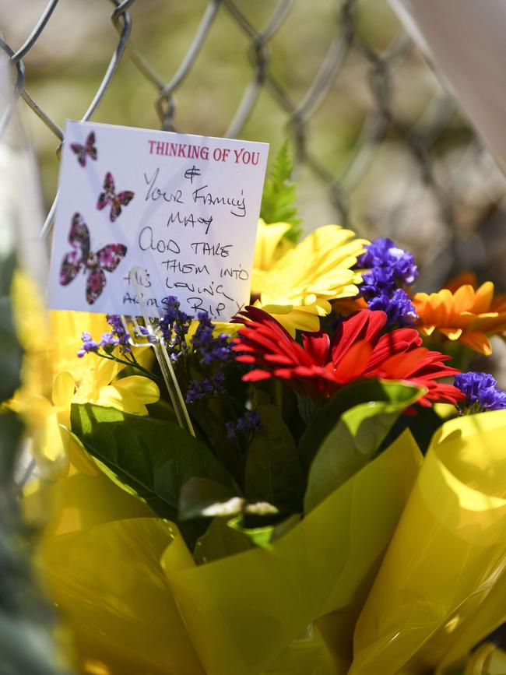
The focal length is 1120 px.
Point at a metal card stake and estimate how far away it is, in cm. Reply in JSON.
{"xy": [159, 356], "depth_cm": 49.1}
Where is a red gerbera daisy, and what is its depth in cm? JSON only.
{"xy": [342, 355], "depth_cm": 46.6}
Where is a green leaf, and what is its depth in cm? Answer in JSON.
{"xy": [145, 453], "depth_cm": 48.0}
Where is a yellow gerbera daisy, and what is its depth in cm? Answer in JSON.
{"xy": [306, 275], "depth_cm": 54.1}
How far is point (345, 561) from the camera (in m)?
0.466
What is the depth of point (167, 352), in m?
0.489
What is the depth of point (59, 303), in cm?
49.9
